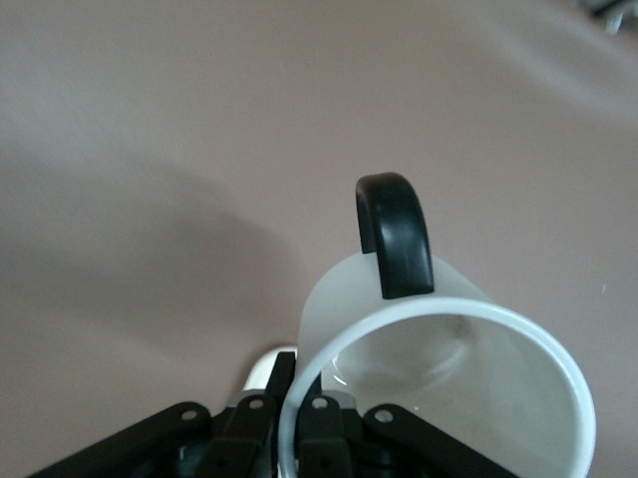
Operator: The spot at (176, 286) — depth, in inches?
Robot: 11.9 in
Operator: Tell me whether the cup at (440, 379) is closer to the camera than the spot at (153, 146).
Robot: yes
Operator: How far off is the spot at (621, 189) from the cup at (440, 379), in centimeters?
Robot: 35.7 cm
